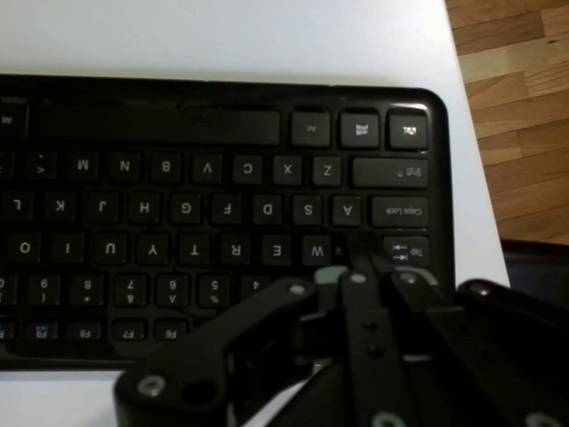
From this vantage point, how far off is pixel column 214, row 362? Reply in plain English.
About 3.6 in.
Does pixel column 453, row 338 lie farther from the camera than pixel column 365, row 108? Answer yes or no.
no
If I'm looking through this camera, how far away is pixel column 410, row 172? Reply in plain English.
That's 8.3 in.
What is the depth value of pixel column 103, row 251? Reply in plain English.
The depth is 7.8 in.
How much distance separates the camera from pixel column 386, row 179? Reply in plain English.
Somewhere near 8.2 in.
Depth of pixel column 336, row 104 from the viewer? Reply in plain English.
8.4 in from the camera.
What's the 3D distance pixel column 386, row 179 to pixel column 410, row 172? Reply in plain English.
I'd say 0.5 in.
